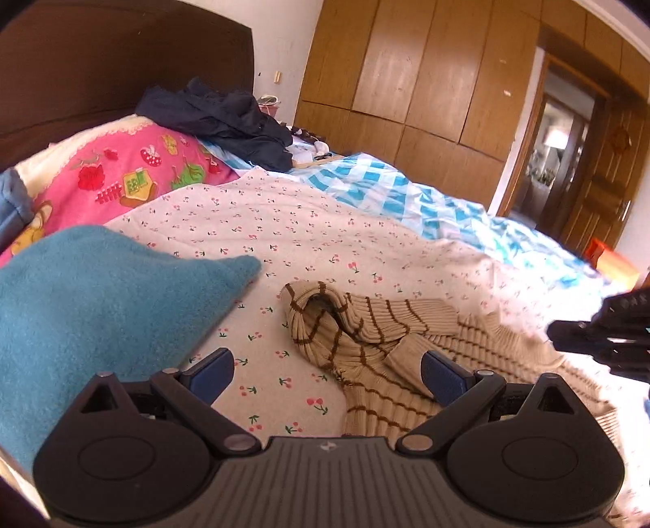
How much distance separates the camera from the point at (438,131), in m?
~1.925 meters

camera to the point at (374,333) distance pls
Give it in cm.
~30.2 centimeters

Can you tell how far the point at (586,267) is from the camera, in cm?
~90.8 centimeters

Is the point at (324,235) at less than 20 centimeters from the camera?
no

